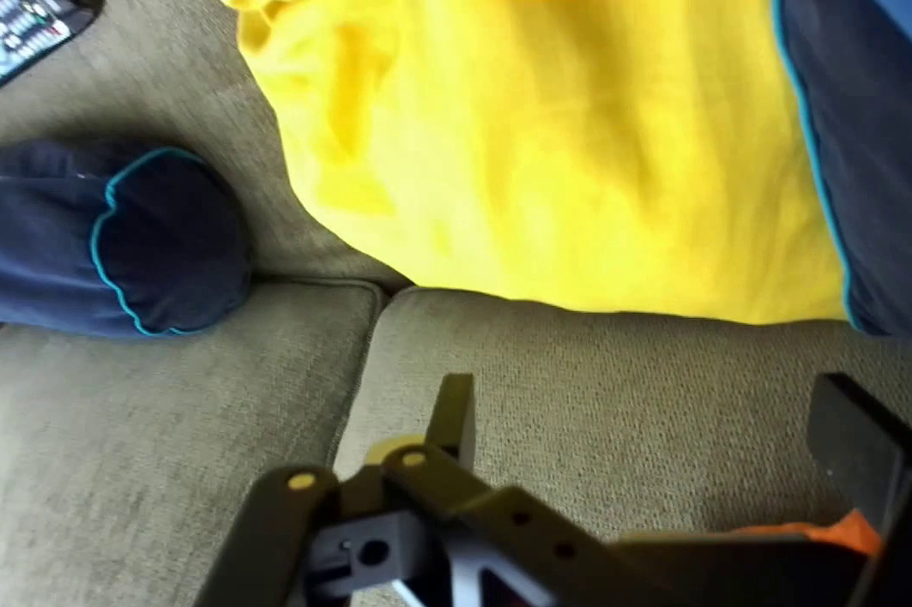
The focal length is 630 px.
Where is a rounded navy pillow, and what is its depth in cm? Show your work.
Location: (172, 240)
Edge pixels: (114, 136), (114, 337)
Apparent size = 337 − 136 = 201 px
Physical size ≈ 16.9 cm
Depth = focal length × physical size ÷ apparent size = 630 × 16.9 ÷ 201 = 53.0 cm
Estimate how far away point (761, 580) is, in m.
0.09
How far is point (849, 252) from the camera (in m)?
0.25
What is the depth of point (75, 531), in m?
0.52
